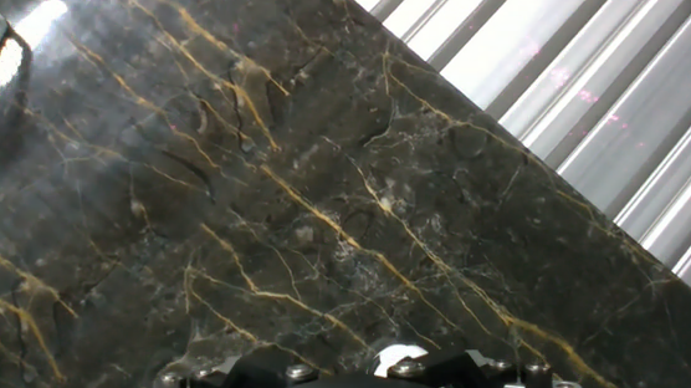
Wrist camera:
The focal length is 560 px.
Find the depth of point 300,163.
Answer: Around 11.2 inches.
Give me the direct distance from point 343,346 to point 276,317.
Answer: About 1.4 inches.
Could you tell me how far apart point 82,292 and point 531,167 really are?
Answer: My estimate is 9.0 inches.
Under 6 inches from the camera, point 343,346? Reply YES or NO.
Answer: NO.
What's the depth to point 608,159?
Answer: Approximately 11.5 inches.
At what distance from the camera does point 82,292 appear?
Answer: The camera is 10.7 inches from point 82,292.
